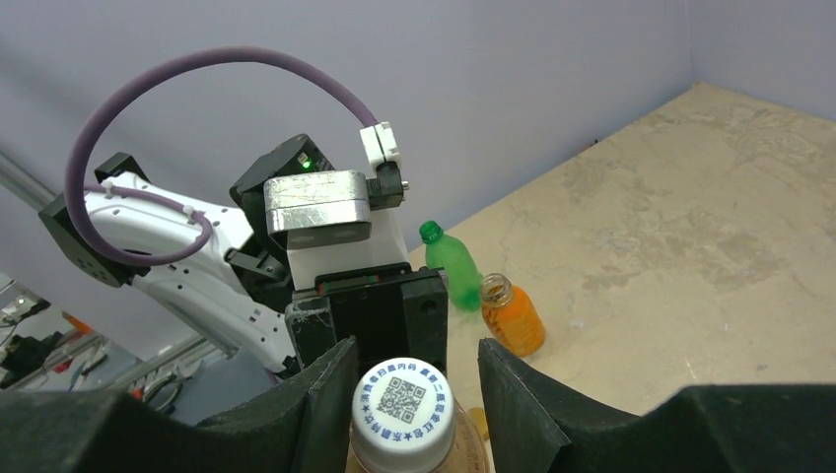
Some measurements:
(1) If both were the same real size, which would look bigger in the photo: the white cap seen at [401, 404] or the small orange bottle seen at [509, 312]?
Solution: The white cap
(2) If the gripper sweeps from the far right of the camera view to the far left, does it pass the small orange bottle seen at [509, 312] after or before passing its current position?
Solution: Before
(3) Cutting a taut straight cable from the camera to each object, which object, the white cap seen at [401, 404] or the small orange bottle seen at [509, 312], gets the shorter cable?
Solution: The white cap
